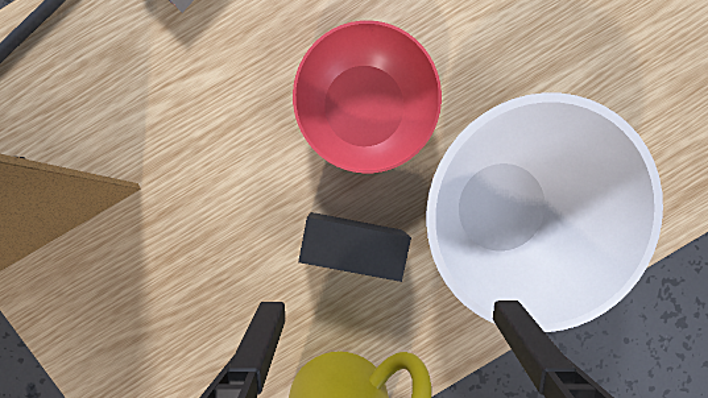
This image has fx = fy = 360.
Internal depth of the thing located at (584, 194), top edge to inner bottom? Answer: 2.0 inches
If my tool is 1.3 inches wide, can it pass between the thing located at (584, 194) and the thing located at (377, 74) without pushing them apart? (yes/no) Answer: No
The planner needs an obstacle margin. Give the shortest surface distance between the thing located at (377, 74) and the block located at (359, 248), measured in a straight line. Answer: 1.2 inches
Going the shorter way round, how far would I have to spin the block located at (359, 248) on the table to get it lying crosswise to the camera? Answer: 11 deg
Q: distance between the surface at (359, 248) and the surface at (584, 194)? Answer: 5.8 inches
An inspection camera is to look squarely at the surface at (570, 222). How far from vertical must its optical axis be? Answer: 53 deg
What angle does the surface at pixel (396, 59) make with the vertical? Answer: 45 deg
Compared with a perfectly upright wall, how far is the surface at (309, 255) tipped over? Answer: 90 deg
